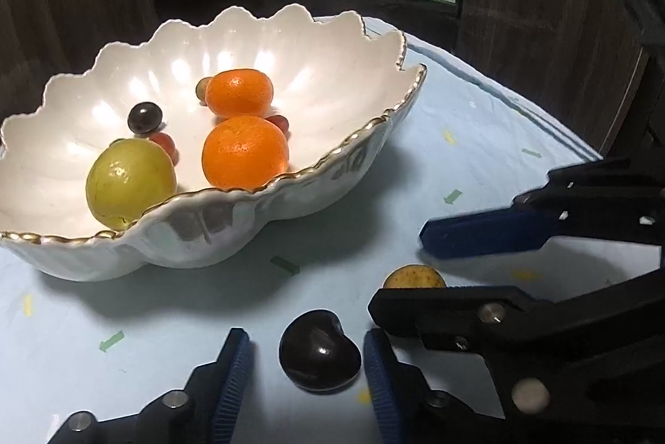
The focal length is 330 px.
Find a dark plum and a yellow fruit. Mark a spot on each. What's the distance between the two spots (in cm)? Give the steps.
Dark plum: at (320, 359), depth ~ 10.5 cm
Yellow fruit: at (415, 277), depth ~ 12.0 cm
Gap in the image plane ~ 4.4 cm
Depth gap = 12.0 - 10.5 = 1.5 cm
Straight-line distance = sqrt(gap in the image plane**2 + depth gap**2) = sqrt(4.4**2 + 1.5**2) = 4.6 cm
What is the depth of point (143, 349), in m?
0.13
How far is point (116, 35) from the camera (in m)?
0.49
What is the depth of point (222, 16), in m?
0.25
